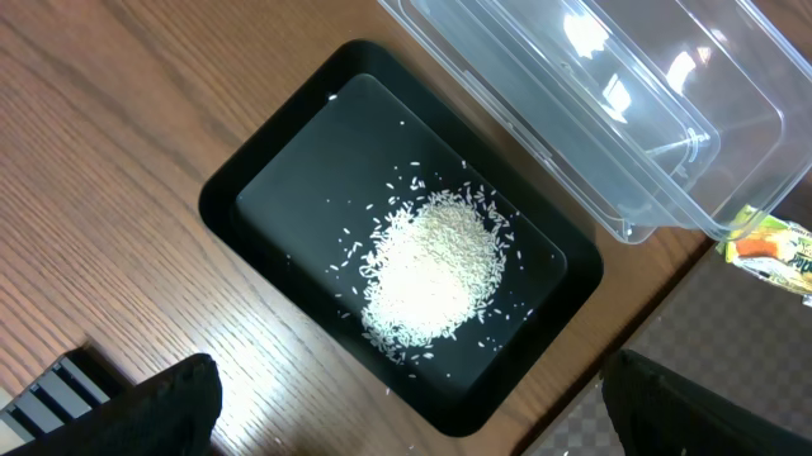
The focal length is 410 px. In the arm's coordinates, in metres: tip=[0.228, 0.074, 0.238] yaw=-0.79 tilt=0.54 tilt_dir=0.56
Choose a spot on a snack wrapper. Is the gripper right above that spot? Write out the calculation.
Snack wrapper: at (770, 253)
Where the gripper would land: (368, 288)
Error right in the picture ≈ 0.351 m
Error up in the picture ≈ 0.031 m
Picture right, in the arm's axes = (cos(yaw), sin(yaw)) = (cos(-0.79), sin(-0.79)) = (0.704, -0.710)
Picture up, in the arm's axes = (-sin(yaw), cos(yaw)) = (0.710, 0.704)
Move = error right · picture right + error up · picture up = 0.351 · (0.704, -0.710) + 0.031 · (0.710, 0.704) = (0.269, -0.227) m
Target = tip + move = (0.228, 0.074) + (0.269, -0.227) = (0.497, -0.153) m
Distance to move = √(0.269² + (-0.227)²) = 0.352 m
Lined up (within 0.02 m)? 0.352 ≥ 0.02, so no
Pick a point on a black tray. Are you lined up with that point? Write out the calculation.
Black tray: at (362, 124)
Where the gripper would land: (368, 288)
Error right in the picture ≈ -0.007 m
Error up in the picture ≈ 0.138 m
Picture right, in the arm's axes = (cos(yaw), sin(yaw)) = (cos(-0.79), sin(-0.79)) = (0.704, -0.710)
Picture up, in the arm's axes = (-sin(yaw), cos(yaw)) = (0.710, 0.704)
Move = error right · picture right + error up · picture up = -0.007 · (0.704, -0.710) + 0.138 · (0.710, 0.704) = (0.093, 0.102) m
Target = tip + move = (0.228, 0.074) + (0.093, 0.102) = (0.321, 0.176) m
Distance to move = √(0.093² + 0.102²) = 0.138 m
Lined up (within 0.02 m)? 0.138 ≥ 0.02, so no
